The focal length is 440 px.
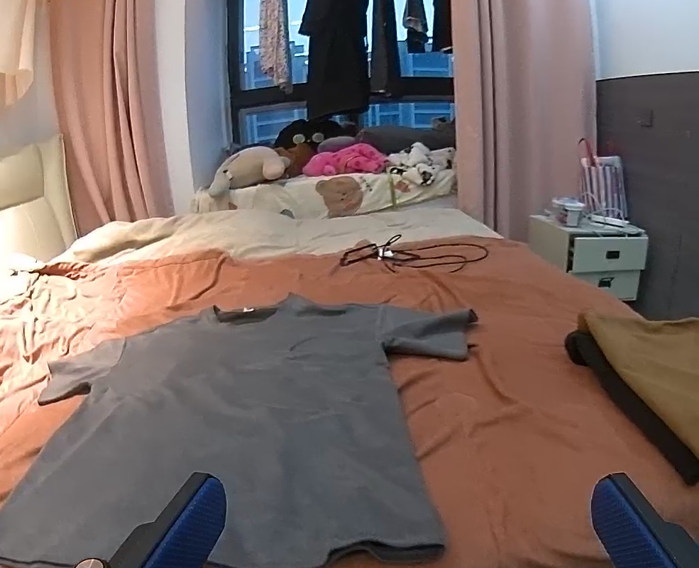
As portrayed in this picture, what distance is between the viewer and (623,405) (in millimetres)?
339

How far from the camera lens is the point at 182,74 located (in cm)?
172.2

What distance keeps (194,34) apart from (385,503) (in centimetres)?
214.6

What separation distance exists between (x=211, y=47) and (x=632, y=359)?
2.388 meters

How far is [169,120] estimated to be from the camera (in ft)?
5.803

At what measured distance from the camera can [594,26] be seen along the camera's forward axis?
69.59 inches

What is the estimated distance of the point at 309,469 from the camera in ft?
1.044

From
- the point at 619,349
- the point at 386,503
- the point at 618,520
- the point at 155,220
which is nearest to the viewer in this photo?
the point at 618,520

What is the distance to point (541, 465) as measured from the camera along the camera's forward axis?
300 millimetres

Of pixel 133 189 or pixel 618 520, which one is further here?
pixel 133 189

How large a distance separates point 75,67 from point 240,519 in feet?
6.892

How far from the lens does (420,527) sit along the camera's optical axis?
24.4 cm

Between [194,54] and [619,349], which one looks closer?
[619,349]

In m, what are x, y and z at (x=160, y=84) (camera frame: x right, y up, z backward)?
(-0.825, 0.875, -1.719)

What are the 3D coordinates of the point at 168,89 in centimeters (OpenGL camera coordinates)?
(-78.8, 84.7, -173.2)

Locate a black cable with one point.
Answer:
(407, 255)

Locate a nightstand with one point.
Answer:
(599, 252)

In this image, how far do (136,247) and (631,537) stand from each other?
157.8cm

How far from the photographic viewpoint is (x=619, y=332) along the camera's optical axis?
422 millimetres
